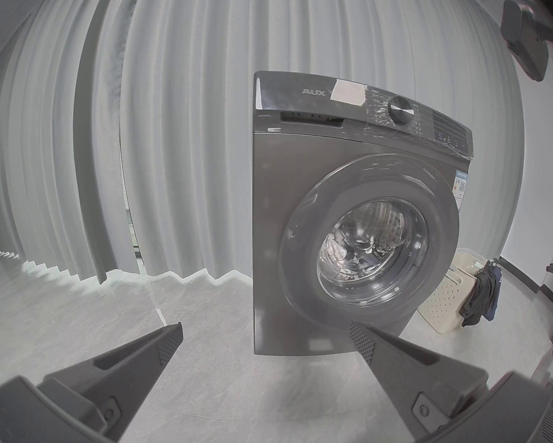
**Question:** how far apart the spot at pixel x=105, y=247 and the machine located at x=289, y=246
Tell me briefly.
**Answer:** I'd say 110.6 cm.

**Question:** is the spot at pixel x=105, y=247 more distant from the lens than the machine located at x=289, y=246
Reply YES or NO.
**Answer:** YES

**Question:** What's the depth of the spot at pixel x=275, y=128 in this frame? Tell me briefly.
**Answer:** The spot at pixel x=275, y=128 sits about 31.4 cm away.

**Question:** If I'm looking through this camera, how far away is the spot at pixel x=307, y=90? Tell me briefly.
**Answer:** Approximately 28.8 cm.

